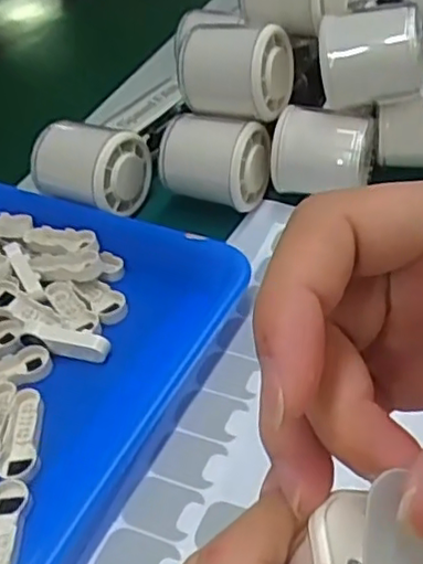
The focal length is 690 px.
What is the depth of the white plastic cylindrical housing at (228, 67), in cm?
44.7
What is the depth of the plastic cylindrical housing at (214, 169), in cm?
45.3
